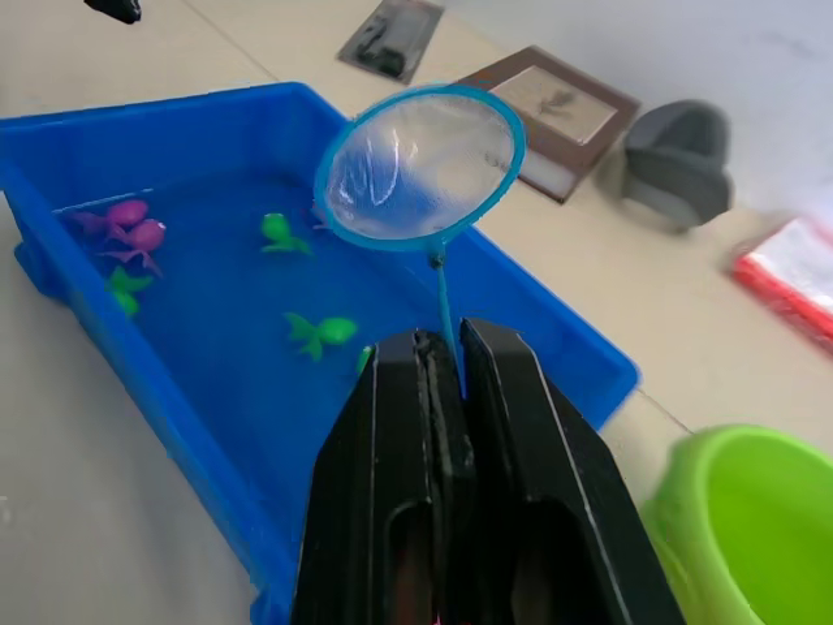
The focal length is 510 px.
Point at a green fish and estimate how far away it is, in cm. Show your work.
Location: (333, 331)
Opposite edges: (316, 361), (320, 323)
Size in pixels = sqrt((320 - 316)^2 + (361 - 323)^2) = 38 px
Real size: about 2.2 cm
Depth = focal length * real size / size in pixels = 510 * 2.2 / 38 = 29.5 cm
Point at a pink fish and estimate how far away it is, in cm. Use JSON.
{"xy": [146, 237], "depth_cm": 28.4}
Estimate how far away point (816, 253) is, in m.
0.525
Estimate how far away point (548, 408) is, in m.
0.066
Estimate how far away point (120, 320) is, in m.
0.212
